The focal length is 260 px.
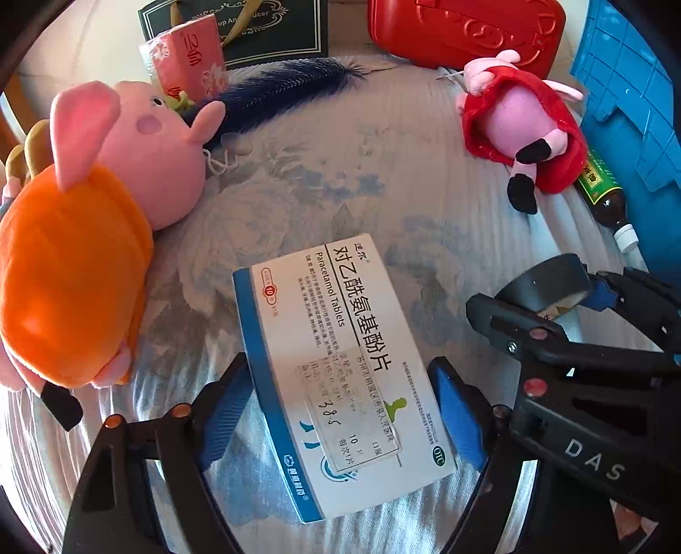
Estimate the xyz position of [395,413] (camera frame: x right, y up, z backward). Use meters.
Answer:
(0.022, -0.050, -0.094)

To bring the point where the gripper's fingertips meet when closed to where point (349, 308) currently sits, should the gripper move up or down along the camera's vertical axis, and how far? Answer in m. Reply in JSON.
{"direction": "up", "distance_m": 0.026}

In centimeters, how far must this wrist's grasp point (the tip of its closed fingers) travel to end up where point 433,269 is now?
6.8

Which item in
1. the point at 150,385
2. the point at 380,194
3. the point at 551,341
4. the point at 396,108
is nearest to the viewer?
the point at 551,341

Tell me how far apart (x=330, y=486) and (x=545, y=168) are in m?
0.272

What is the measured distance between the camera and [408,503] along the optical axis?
0.088 meters

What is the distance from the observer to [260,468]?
0.096 meters

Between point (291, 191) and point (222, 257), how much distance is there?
0.196ft

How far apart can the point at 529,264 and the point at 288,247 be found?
6.01 inches

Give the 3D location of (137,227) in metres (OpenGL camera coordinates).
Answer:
(-0.108, 0.032, -0.106)

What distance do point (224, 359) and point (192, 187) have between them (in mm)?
107

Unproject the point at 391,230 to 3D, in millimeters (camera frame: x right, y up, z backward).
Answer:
(30, 33, -146)

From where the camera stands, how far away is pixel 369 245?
0.120 m

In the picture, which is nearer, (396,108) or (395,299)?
(395,299)

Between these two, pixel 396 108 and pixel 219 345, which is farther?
pixel 396 108

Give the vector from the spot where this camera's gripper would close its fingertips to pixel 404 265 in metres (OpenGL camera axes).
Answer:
(0.035, 0.047, -0.007)

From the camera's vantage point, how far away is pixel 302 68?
0.198 m

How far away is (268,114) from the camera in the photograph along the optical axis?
0.196 metres

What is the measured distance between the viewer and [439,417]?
0.308 ft

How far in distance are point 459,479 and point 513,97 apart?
0.238 metres

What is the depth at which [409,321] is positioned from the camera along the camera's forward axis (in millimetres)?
125

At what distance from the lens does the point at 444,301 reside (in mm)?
129

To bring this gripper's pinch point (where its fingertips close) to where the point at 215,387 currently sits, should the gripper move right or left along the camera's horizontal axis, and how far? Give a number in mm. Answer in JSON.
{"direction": "left", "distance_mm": 45}

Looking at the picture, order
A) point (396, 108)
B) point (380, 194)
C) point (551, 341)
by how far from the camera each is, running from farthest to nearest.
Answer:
point (396, 108)
point (380, 194)
point (551, 341)

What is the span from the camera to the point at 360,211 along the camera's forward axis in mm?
151

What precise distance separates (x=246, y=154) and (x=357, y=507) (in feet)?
0.752

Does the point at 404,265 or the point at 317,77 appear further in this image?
the point at 317,77
